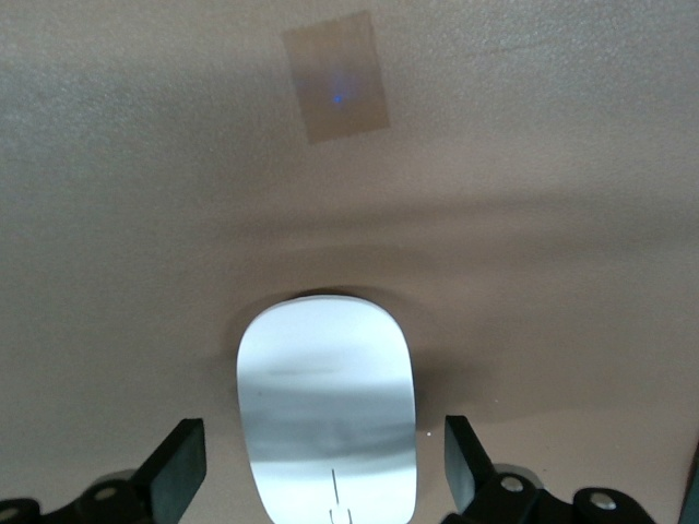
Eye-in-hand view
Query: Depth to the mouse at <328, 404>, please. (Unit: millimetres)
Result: About 143 millimetres.
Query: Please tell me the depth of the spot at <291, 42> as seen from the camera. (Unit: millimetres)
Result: About 114 millimetres.
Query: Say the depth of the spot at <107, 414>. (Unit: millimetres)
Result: About 163 millimetres.
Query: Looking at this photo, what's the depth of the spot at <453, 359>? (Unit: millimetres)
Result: About 155 millimetres.
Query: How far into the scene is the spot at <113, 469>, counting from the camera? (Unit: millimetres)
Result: About 175 millimetres.
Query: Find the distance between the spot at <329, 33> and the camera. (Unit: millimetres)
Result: About 113 millimetres.
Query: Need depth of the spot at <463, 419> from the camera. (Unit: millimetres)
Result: About 145 millimetres.
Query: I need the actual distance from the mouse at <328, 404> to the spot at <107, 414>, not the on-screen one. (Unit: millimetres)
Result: About 90 millimetres.
